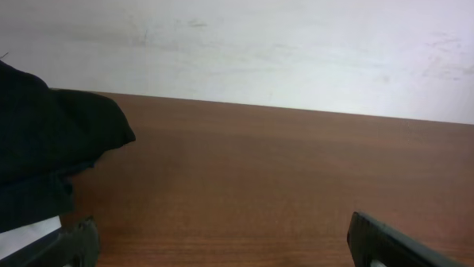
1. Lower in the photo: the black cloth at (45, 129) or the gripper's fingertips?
the gripper's fingertips
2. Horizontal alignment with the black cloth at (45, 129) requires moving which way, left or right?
left
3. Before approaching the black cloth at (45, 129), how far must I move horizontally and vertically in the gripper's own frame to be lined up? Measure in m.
0.165 meters left, then 0.027 meters down
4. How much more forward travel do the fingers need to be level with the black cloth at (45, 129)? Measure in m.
0.143 meters
